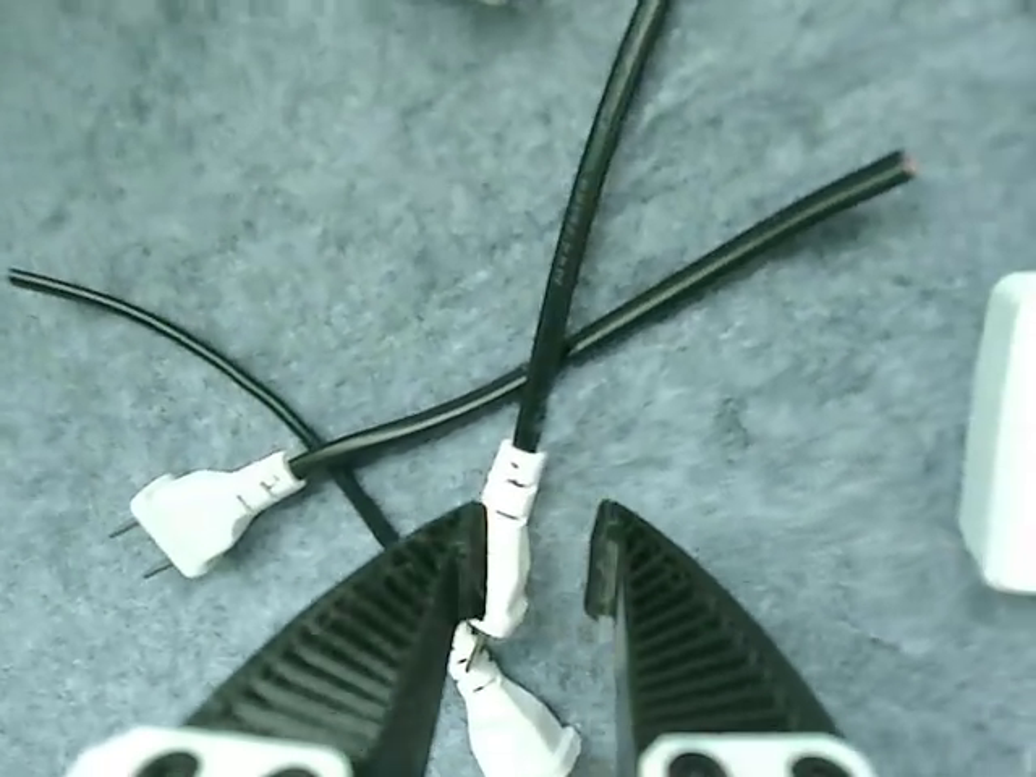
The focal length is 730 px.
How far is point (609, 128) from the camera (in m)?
0.12
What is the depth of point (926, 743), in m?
0.14
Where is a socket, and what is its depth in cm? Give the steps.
Pixel: (1006, 437)
Opposite edges: (997, 282), (997, 590)
Size in the image = 590 - 282 = 308 px
Actual size ≈ 4.8 cm
Depth = focal length × actual size / size in the image = 730 × 4.8 / 308 = 11.4 cm
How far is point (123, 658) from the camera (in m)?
0.20
